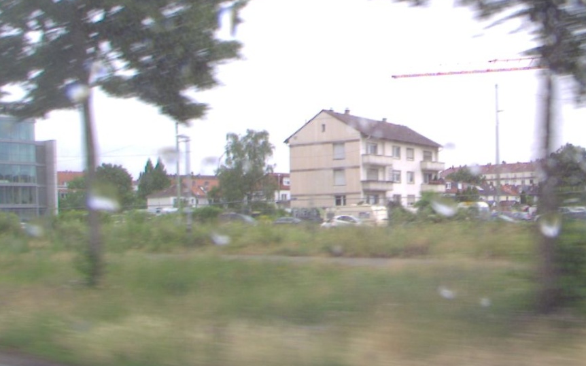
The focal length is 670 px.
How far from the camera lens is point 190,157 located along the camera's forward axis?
28.1m

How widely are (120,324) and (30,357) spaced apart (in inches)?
40.6

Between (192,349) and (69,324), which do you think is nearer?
(192,349)

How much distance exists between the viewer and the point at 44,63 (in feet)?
48.0

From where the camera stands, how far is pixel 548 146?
800 centimetres

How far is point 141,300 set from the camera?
1198cm

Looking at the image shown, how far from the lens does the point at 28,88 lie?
14180mm

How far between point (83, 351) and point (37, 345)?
115 centimetres

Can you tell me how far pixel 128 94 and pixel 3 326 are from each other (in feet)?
29.8

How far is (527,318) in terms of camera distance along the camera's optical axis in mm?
7970

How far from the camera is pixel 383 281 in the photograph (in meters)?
12.3

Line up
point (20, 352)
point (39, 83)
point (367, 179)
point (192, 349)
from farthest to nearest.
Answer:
point (367, 179), point (39, 83), point (20, 352), point (192, 349)

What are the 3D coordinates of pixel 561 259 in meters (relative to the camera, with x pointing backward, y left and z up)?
(-7.78, -3.30, -0.89)

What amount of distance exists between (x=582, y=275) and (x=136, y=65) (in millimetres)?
8971

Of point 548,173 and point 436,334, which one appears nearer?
point 436,334

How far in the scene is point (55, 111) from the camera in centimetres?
1501

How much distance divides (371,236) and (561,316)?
14.7m

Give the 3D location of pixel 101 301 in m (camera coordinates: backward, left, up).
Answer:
(-11.39, 2.99, -1.85)

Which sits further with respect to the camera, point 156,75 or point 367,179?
point 367,179

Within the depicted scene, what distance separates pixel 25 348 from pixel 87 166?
6440 millimetres

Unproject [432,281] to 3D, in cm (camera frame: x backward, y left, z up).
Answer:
(-1188, -254, -173)

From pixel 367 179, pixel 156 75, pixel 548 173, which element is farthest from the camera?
pixel 367 179

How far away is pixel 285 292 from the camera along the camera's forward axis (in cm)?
1091
